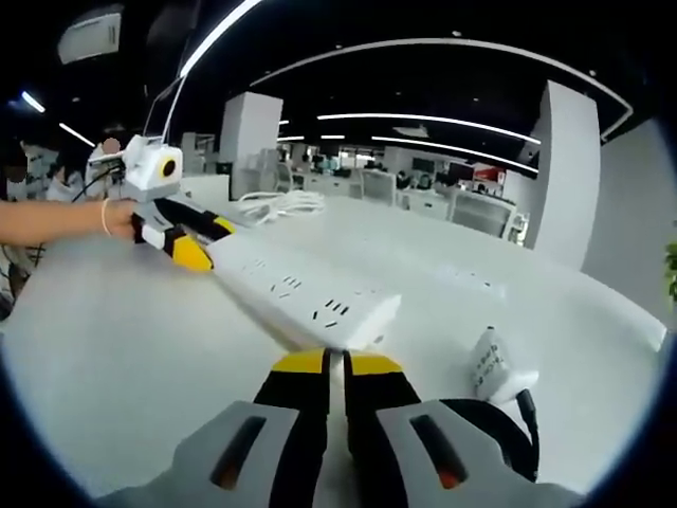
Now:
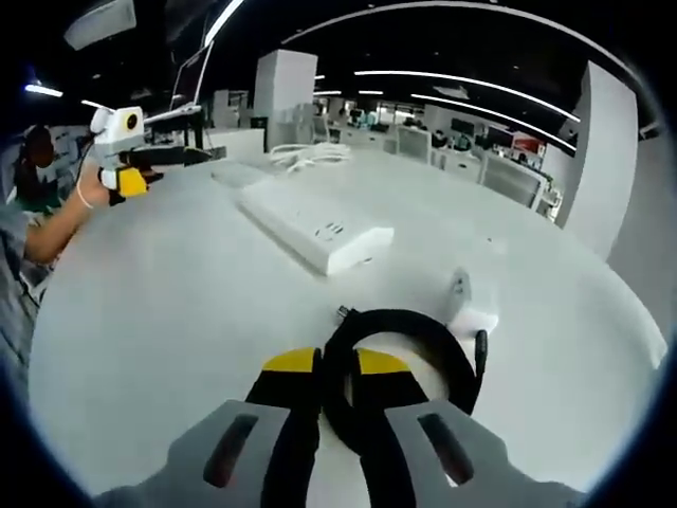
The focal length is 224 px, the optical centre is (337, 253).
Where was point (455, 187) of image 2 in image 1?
[434, 230]
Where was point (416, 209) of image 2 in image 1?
[407, 261]
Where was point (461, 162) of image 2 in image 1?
[426, 201]
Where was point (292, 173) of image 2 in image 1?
[265, 225]
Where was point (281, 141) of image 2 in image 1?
[246, 188]
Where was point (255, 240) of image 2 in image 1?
[232, 320]
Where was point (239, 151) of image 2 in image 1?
[205, 198]
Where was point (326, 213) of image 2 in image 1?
[322, 284]
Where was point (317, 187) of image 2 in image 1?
[295, 243]
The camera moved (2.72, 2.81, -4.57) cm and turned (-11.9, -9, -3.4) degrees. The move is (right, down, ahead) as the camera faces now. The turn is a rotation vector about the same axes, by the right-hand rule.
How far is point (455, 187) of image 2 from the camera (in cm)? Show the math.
In image 1: (434, 230)
Lens distortion: too large to triangulate
Depth by eye ≈ 55.5 cm
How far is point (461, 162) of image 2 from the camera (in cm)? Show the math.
In image 1: (426, 201)
Lens distortion: too large to triangulate
Depth by eye ≈ 181.2 cm
